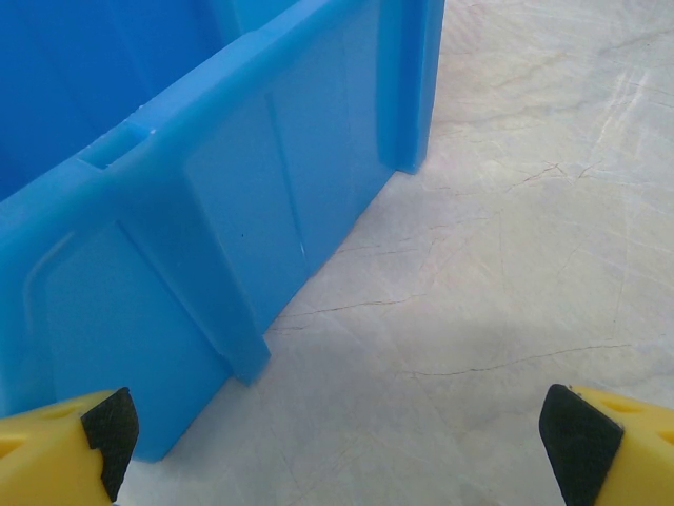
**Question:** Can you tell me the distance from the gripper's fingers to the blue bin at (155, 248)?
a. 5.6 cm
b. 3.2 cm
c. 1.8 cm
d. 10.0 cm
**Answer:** a

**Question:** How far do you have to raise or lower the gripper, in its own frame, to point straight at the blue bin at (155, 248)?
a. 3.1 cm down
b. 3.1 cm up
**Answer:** b

